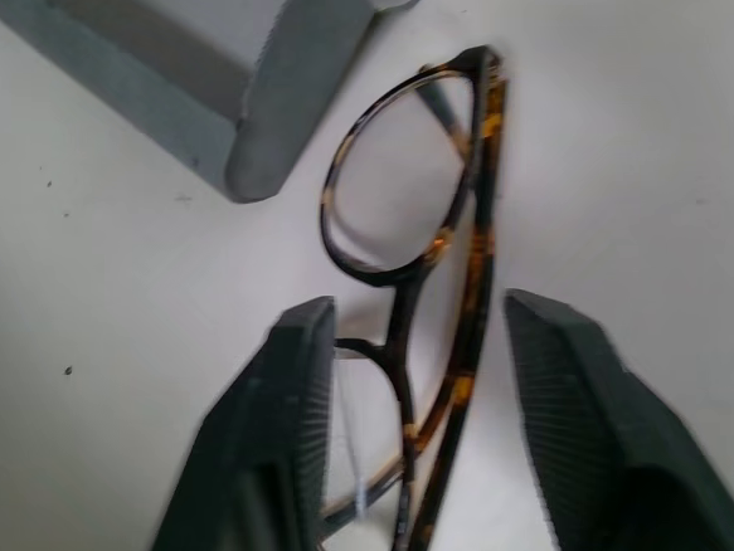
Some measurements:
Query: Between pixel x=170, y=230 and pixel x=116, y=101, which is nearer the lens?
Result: pixel x=116, y=101
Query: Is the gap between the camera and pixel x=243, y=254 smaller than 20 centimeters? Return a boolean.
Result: true
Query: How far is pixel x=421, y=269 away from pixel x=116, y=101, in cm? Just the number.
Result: 8.6
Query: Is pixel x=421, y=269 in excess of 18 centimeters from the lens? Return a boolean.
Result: false
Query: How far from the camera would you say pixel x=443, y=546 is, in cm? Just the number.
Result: 12.0
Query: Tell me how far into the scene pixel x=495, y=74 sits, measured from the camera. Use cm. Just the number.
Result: 12.3
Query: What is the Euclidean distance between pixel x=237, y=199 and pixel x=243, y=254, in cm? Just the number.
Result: 2.0
